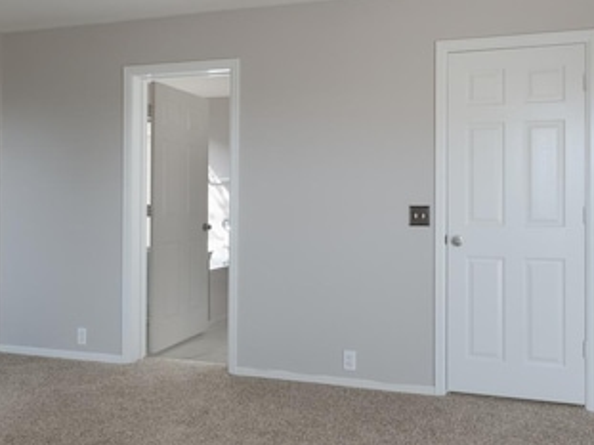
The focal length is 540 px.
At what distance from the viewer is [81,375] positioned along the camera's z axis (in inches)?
148

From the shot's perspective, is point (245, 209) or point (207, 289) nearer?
point (245, 209)

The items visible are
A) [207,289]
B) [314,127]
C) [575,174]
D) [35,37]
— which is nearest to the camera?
[575,174]

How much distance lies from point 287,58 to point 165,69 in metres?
0.91

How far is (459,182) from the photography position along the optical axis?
3.15 m

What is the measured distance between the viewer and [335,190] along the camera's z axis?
11.2ft

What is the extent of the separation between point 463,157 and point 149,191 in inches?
90.3

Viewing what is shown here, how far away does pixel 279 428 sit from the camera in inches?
112

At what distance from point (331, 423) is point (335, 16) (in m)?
2.40

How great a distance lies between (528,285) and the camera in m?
3.04

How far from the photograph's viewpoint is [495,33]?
119 inches

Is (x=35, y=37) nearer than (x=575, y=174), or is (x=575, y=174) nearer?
(x=575, y=174)

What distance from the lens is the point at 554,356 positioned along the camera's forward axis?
300cm

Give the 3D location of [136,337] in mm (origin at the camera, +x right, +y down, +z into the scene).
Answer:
(-1125, 809, 4030)

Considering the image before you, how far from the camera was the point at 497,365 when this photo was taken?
3.12 m

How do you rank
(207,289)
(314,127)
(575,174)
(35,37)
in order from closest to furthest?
1. (575,174)
2. (314,127)
3. (35,37)
4. (207,289)

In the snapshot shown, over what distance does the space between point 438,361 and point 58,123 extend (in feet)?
10.3

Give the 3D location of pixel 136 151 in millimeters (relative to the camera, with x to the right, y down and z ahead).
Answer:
(-1121, -506, 3953)

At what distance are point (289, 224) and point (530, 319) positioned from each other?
156 cm

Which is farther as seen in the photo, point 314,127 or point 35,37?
point 35,37

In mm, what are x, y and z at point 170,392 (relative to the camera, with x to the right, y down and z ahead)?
(-746, 1020, 3408)

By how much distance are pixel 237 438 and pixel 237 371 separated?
0.95 meters

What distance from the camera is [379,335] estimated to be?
3.35 m
